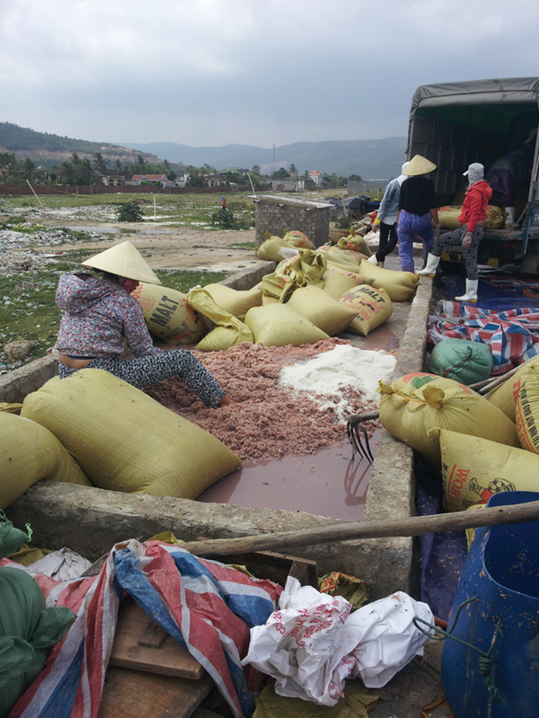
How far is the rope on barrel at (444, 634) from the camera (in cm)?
121.8
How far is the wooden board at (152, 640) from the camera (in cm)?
132.7
